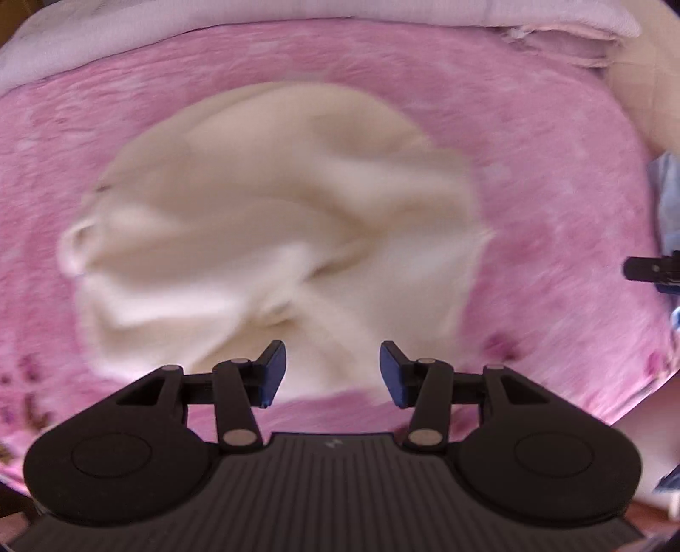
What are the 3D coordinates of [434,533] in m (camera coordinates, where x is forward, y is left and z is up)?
(0.036, -0.016, -0.042)

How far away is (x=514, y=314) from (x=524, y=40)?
692 mm

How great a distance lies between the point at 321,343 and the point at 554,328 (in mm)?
315

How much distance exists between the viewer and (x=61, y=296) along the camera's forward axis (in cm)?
31.6

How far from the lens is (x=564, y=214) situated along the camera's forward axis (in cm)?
41.9

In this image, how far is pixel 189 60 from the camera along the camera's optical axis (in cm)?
46.2

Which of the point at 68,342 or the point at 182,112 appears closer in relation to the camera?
the point at 68,342

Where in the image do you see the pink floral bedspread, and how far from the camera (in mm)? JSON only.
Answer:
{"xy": [531, 140], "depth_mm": 466}

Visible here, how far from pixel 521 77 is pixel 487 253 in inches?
19.74

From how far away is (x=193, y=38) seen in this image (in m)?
0.484

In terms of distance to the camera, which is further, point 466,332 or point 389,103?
point 389,103

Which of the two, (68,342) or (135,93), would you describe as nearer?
(68,342)

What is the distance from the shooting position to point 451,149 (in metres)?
0.435

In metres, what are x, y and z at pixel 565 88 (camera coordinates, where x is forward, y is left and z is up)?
(0.546, -0.602, 0.475)

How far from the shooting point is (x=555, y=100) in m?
0.521

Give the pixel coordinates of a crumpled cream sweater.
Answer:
(272, 237)

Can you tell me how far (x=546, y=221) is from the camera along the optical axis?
0.410 meters

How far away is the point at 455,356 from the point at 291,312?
19.0cm

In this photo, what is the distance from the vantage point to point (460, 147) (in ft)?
1.442
